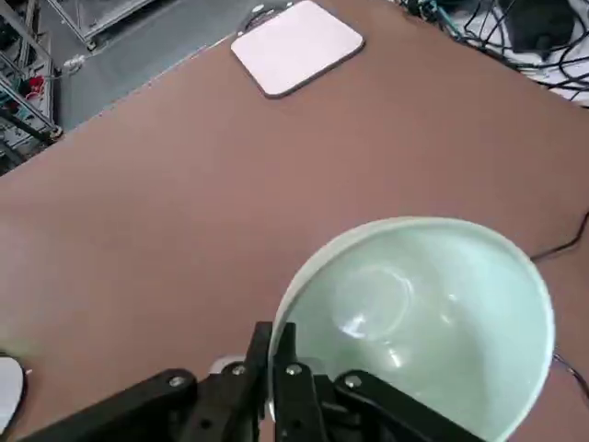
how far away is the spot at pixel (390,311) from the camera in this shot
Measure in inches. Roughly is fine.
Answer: 7 in from the camera.
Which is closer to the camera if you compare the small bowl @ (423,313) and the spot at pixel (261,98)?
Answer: It looks like the small bowl @ (423,313) is nearer.
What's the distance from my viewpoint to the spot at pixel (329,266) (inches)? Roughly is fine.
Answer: Close to 7 in.
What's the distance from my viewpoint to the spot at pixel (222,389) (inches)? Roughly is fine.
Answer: It's about 4 in away.
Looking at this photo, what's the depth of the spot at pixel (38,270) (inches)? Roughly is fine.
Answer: Around 27 in.
